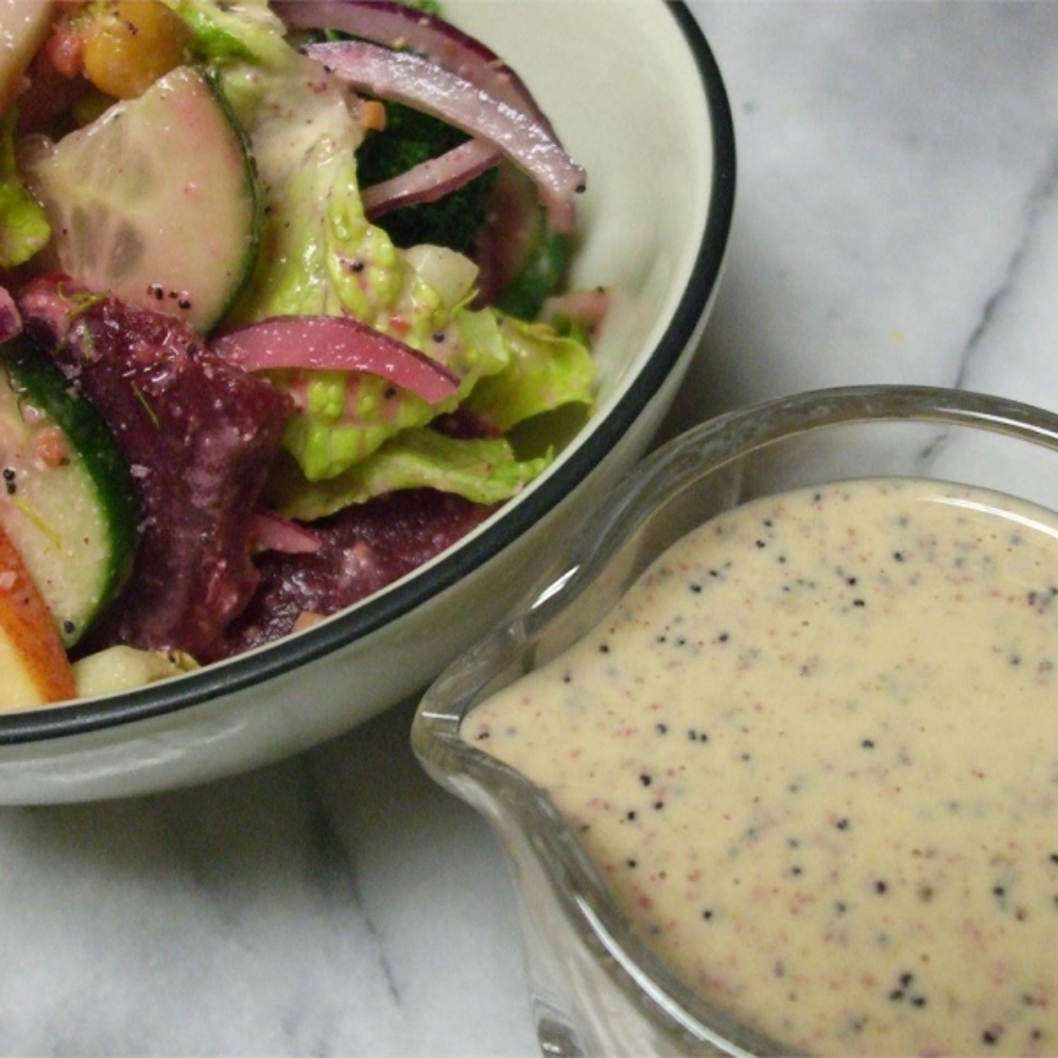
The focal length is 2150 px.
The real-world distance between the green lettuce at x=411, y=469 and the sliced vegetable at x=461, y=111 is approximately 5.8 centimeters.
The 3D distance between the cucumber slice at x=154, y=201 and the point at x=616, y=170 comes to 7.3 centimeters.
Looking through the camera, the green lettuce at x=411, y=469 is about 31.2 centimeters away.
The camera's distance to the sliced vegetable at x=461, y=111 comes out to 32.8 centimeters.
From where the picture was taken, the cucumber slice at x=154, y=201 is about 30.6 centimeters away.
The purple vegetable piece at x=170, y=457 is at a depth of 29.9 centimeters.
From the lens, the broccoli floret is about 33.1 centimeters away.
Along the camera's viewing axis, the point at x=662, y=736 is 27.2 centimeters out.
